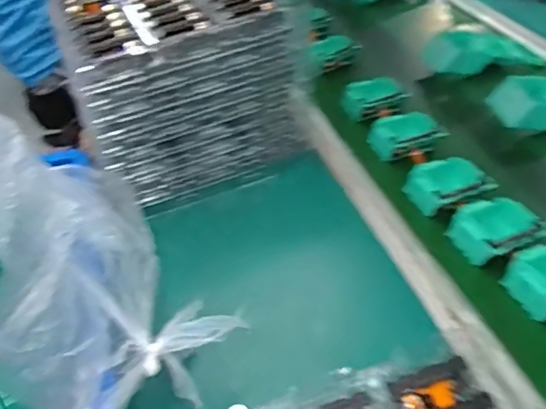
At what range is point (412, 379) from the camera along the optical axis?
417 mm

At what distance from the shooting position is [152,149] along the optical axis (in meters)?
0.635

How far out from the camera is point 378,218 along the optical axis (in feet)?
2.199

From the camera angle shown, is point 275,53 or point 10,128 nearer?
point 10,128

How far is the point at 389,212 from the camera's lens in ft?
2.225

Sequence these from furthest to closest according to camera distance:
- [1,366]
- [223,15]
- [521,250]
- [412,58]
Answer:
1. [412,58]
2. [223,15]
3. [521,250]
4. [1,366]

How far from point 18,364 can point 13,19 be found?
4.129ft

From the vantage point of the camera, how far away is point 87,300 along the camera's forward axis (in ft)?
1.475

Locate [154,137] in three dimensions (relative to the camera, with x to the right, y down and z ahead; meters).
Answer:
(-0.138, -0.078, 0.628)

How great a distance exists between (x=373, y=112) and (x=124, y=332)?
1.631 feet

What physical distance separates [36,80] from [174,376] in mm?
1286

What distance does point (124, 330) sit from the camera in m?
0.474

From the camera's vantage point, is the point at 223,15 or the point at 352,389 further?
the point at 223,15

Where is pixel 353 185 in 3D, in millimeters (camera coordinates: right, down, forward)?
(104, -24, 696)

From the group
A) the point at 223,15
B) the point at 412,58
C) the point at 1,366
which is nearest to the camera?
the point at 1,366

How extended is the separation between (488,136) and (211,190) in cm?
43.2

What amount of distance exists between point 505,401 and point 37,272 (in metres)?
0.367

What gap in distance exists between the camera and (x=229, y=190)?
698 mm

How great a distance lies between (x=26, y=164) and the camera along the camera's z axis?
0.429 m

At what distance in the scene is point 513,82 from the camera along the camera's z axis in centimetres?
77.4

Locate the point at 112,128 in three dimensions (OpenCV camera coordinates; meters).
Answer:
(-0.180, -0.084, 0.603)

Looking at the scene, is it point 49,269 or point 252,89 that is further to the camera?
point 252,89

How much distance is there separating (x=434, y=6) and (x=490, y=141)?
49.3 cm
